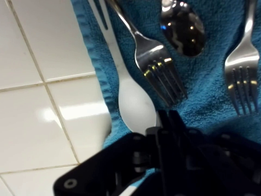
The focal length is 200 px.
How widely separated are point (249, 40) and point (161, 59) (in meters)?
0.072

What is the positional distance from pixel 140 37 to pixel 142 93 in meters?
0.050

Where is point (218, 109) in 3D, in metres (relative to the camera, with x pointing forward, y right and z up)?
(0.194, 0.086, -0.012)

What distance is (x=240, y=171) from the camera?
0.280ft

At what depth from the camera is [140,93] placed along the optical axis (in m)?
0.184

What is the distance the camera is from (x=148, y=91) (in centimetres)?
18.9

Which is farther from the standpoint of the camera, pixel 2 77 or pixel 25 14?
pixel 2 77

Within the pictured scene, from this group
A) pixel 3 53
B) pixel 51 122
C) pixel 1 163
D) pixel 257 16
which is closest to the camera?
pixel 257 16

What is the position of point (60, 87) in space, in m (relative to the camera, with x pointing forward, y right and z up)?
(0.197, -0.068, 0.011)

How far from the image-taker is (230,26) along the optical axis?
0.528 feet

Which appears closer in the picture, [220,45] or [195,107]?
[220,45]

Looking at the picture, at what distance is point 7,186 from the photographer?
273mm

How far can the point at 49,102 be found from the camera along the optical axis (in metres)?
0.206

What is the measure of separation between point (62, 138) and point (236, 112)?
0.617 feet

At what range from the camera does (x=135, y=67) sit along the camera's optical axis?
0.179m

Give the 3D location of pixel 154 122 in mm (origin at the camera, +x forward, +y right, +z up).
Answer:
(193, 23, -24)

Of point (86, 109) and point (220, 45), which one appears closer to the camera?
point (220, 45)

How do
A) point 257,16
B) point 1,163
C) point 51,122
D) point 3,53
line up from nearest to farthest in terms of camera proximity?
point 257,16
point 3,53
point 51,122
point 1,163

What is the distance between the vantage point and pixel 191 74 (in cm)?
17.8

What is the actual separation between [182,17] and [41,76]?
0.138 m

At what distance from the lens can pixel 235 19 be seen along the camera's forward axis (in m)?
0.158

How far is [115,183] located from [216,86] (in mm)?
134

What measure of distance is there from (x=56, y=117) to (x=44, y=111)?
13mm
